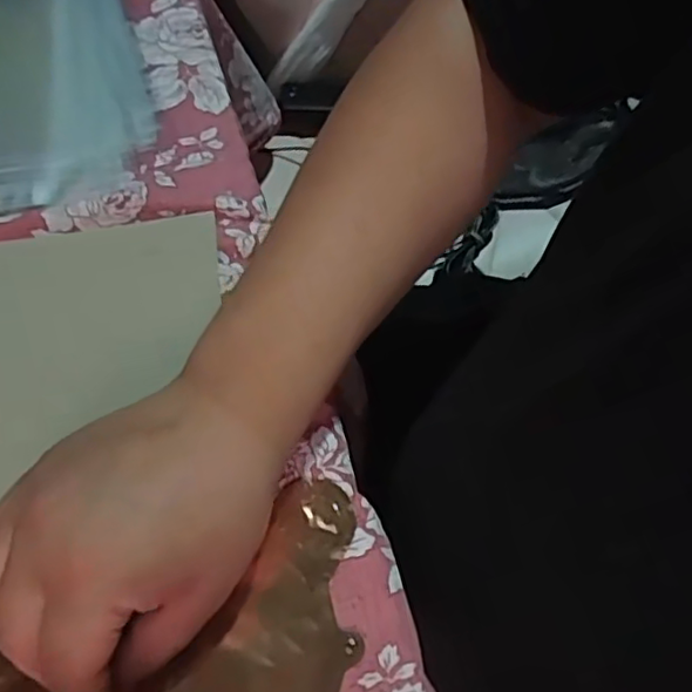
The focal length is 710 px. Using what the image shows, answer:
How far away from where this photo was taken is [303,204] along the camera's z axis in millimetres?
336

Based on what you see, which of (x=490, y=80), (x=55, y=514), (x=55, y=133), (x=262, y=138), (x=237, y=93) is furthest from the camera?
(x=262, y=138)

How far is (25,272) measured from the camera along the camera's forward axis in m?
0.424

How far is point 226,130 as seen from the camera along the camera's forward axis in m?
0.467

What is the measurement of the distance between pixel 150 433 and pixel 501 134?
0.760 feet

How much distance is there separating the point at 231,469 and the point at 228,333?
62mm

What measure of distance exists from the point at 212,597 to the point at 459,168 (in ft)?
0.775

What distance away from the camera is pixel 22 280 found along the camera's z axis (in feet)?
1.386

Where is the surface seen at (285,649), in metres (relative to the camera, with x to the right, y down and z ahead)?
(-0.028, 0.138, 0.338)

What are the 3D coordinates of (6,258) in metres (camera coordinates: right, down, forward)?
(-0.204, -0.054, 0.427)

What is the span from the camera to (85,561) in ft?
0.866

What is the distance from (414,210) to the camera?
0.359m

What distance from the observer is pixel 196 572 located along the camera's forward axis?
28.6 cm

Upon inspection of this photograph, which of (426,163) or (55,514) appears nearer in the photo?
(55,514)

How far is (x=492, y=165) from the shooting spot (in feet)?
1.233

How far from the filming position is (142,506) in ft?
0.900

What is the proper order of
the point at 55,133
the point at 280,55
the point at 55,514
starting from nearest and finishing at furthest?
the point at 55,514 → the point at 55,133 → the point at 280,55

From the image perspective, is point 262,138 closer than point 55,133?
No

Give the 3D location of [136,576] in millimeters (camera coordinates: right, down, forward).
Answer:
(-76, 83, 267)

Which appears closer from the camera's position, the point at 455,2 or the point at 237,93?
the point at 455,2

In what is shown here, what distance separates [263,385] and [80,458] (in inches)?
3.07

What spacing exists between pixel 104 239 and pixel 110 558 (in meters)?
0.228

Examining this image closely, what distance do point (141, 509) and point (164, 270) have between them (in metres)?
0.191
